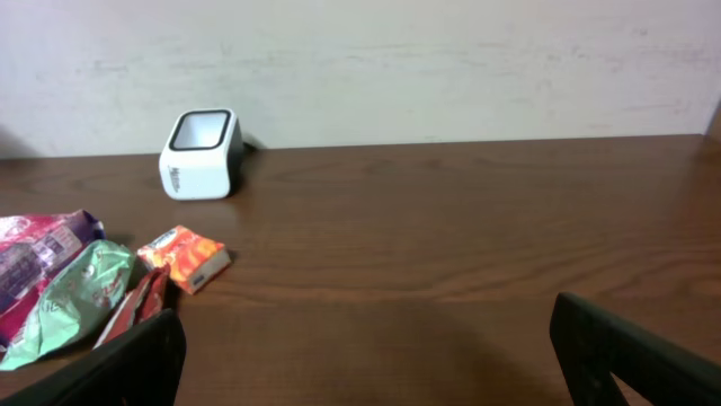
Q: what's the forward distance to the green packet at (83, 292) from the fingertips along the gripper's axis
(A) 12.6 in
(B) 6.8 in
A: B
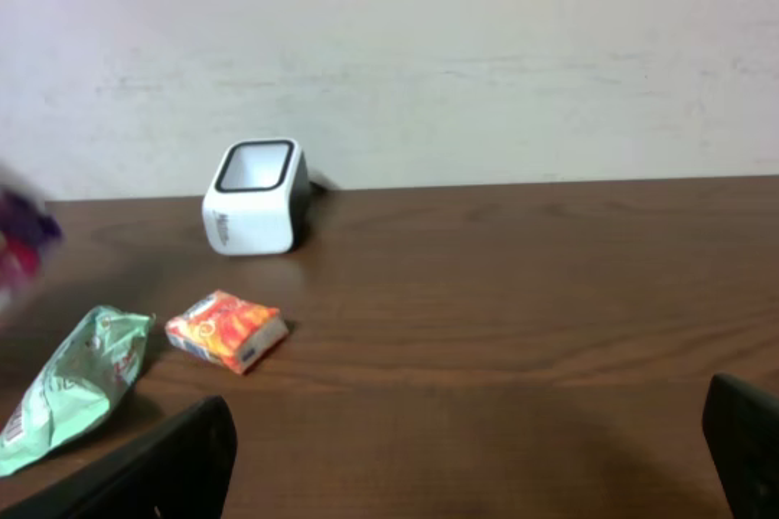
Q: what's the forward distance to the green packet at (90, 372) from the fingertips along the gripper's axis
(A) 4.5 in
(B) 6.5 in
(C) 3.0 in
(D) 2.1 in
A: B
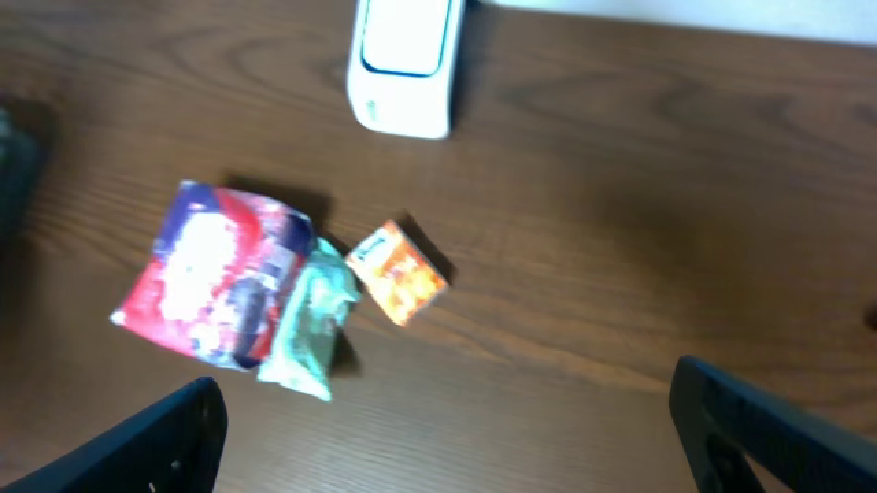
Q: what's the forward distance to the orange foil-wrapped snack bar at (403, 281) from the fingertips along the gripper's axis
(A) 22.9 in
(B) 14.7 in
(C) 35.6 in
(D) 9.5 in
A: D
